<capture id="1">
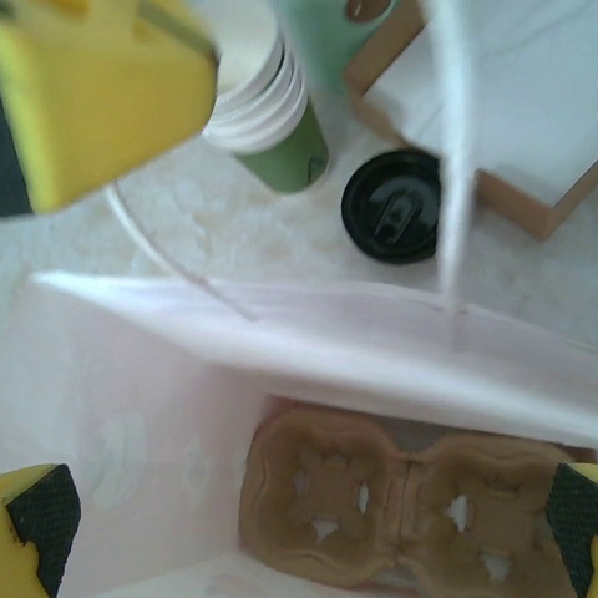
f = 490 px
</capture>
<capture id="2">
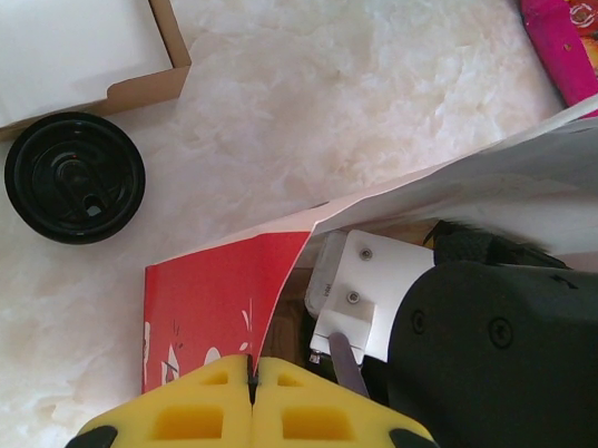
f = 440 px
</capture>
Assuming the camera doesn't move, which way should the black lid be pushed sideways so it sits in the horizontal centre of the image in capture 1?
Left.
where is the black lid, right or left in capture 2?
Left.
